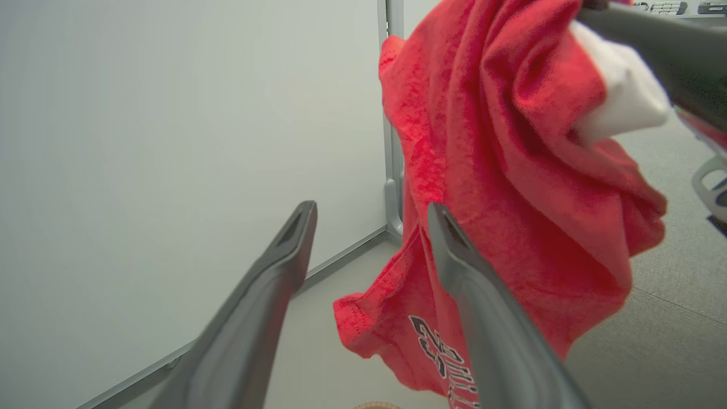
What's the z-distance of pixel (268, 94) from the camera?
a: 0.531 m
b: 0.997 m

a

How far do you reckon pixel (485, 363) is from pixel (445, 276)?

0.028 m

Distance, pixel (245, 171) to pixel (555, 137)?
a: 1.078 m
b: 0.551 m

b

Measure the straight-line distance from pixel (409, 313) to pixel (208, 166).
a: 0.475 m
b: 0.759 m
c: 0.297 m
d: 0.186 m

a

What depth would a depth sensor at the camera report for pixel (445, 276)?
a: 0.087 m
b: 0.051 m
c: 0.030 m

a

